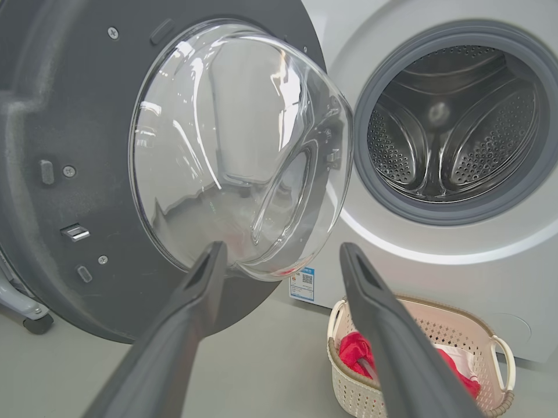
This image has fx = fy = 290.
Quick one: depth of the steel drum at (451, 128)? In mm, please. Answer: 722 mm, roughly.
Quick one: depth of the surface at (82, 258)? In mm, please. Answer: 207 mm, roughly.
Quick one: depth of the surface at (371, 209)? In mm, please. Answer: 570 mm, roughly.
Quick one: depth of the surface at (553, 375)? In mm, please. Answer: 523 mm, roughly.
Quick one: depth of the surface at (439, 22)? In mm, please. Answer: 387 mm, roughly.
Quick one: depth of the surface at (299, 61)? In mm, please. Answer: 278 mm, roughly.
